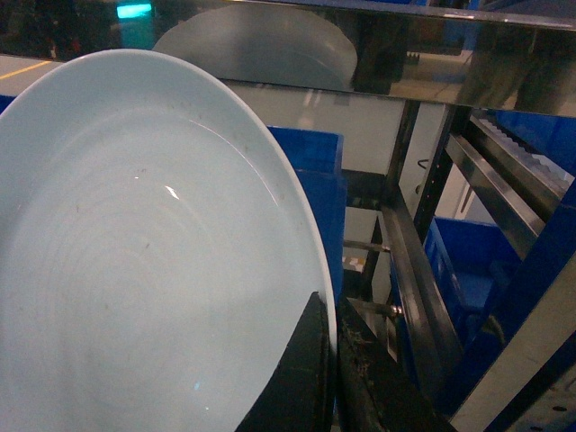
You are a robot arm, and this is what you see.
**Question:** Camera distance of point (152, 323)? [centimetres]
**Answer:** 12.5 centimetres.

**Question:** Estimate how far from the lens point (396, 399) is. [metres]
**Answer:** Looks like 0.065 metres.

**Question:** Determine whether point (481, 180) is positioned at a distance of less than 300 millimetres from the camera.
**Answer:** no

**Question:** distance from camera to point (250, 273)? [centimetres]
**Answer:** It's about 11.2 centimetres away.

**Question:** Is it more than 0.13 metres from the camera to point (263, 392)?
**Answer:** no

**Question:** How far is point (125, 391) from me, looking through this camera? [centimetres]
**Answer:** 12.6 centimetres.

